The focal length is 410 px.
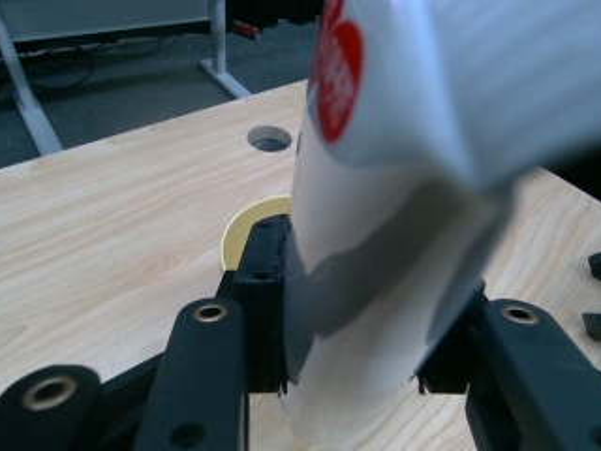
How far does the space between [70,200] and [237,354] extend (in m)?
0.351

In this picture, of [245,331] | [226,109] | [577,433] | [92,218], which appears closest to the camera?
[577,433]

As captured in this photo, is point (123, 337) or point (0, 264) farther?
point (0, 264)

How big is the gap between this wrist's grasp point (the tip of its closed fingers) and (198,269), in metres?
0.229

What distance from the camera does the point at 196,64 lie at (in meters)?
1.870

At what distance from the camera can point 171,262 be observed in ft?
1.061

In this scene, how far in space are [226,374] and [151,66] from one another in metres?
1.995

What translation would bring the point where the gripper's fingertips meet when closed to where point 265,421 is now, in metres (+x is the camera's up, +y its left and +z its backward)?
(-0.114, 0.031, -0.138)

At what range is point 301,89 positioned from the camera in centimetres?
53.3

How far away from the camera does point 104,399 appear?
61mm

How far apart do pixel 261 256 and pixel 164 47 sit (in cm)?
213.6

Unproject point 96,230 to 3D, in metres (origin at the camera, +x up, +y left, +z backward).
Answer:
(-0.004, 0.168, -0.336)

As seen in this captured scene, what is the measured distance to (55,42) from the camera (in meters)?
1.722

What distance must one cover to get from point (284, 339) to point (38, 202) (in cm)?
34.8

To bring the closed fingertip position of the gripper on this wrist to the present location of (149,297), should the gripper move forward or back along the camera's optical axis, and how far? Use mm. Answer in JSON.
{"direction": "forward", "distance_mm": 186}

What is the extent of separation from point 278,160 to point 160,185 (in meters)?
0.122

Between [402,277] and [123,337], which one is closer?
[402,277]

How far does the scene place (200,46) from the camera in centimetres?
199.8

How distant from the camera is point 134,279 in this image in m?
0.308

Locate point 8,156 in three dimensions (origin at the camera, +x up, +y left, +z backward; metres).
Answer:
(0.223, 0.948, -1.314)

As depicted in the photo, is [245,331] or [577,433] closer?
[577,433]

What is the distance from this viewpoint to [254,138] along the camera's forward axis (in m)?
0.450

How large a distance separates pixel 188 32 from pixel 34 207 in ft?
6.226

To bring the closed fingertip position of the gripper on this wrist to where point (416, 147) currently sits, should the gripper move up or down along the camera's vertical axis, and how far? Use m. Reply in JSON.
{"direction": "up", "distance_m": 0.017}

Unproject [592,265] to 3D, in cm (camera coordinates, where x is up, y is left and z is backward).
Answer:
(-3.6, -26.3, -36.3)

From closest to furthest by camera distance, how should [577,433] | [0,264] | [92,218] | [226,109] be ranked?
1. [577,433]
2. [0,264]
3. [92,218]
4. [226,109]

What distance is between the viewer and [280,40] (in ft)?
7.107
